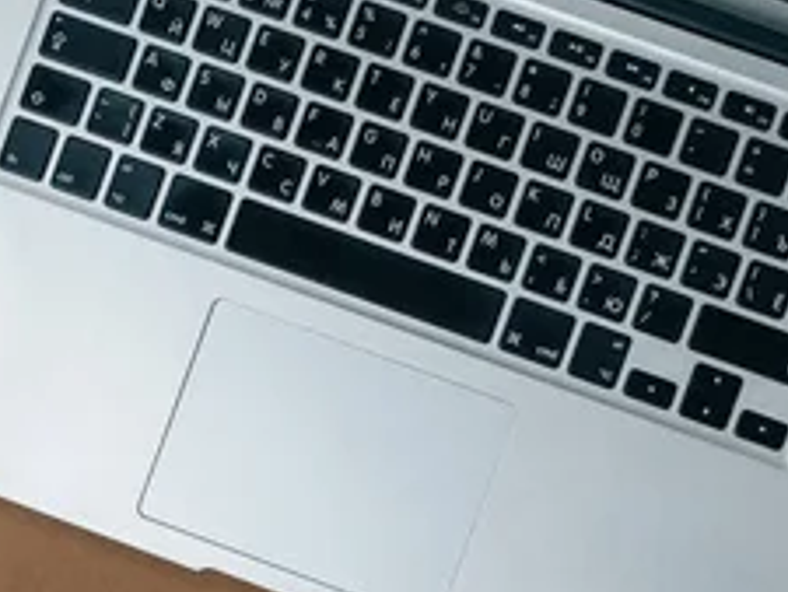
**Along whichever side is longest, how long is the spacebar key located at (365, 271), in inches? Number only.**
3.5

